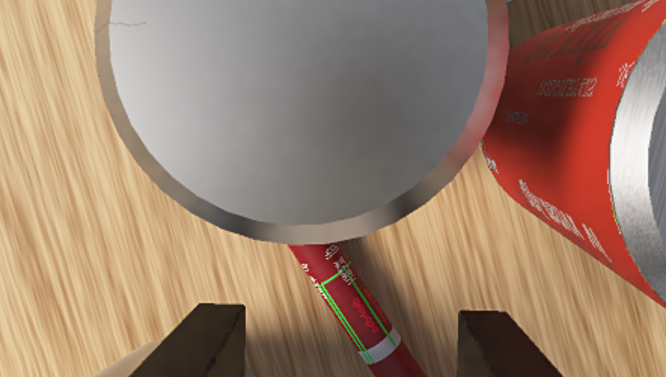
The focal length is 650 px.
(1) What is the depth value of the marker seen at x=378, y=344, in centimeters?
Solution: I'd say 21.7cm.
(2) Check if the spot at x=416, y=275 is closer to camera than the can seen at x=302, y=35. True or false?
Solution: false
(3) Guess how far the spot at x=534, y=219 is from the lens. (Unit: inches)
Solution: 8.8in or so.
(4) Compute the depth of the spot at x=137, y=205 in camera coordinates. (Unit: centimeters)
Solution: Its depth is about 22.8cm.
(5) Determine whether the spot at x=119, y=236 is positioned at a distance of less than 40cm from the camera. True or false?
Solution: true
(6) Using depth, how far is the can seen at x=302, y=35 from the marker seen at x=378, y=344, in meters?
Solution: My estimate is 0.141m.
